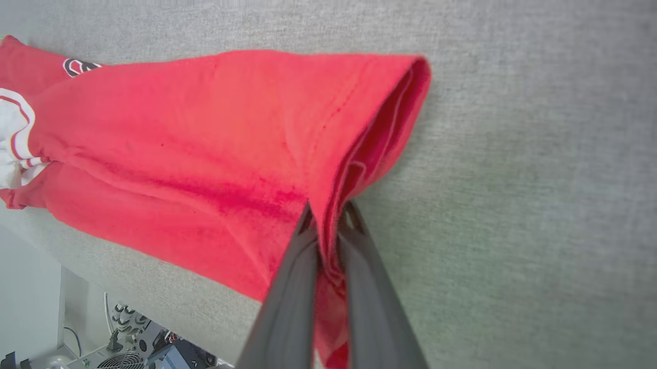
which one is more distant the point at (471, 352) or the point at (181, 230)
point at (181, 230)
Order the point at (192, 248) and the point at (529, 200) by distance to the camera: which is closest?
point at (529, 200)
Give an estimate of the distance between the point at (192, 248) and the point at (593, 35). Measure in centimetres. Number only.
23.4
